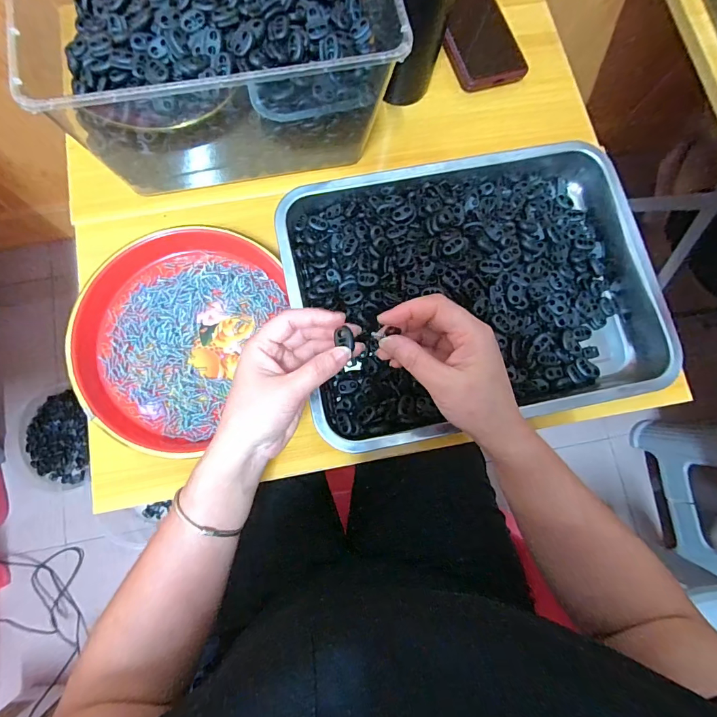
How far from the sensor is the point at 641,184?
1093mm

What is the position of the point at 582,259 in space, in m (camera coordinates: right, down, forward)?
(0.232, -0.103, 0.430)

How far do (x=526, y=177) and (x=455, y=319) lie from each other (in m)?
0.289

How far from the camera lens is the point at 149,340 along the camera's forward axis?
38.1 centimetres

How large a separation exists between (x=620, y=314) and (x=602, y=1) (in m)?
0.624

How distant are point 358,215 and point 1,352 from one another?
3.455ft

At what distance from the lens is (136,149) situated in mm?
354

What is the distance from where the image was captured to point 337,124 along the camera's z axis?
1.254 ft

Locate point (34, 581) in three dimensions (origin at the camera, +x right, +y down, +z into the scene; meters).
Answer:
(-0.680, 0.467, 0.780)

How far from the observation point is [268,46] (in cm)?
32.8

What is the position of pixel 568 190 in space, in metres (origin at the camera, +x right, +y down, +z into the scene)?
(0.238, -0.192, 0.470)

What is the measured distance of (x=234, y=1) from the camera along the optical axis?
33.1 cm

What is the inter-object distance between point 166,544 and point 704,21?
89.6 cm

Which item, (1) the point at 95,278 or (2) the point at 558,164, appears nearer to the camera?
(1) the point at 95,278

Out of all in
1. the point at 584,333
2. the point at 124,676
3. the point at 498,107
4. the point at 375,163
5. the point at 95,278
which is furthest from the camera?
the point at 375,163

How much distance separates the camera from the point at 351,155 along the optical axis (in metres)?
0.443

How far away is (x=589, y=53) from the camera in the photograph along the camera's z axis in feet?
2.543

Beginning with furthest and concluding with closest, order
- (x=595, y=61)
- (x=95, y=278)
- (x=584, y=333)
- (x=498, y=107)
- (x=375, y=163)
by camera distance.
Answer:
(x=595, y=61), (x=375, y=163), (x=498, y=107), (x=584, y=333), (x=95, y=278)

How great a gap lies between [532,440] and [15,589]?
3.487ft

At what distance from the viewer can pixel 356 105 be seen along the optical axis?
369 millimetres

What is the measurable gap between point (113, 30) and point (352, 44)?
0.713 feet

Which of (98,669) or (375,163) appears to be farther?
(375,163)
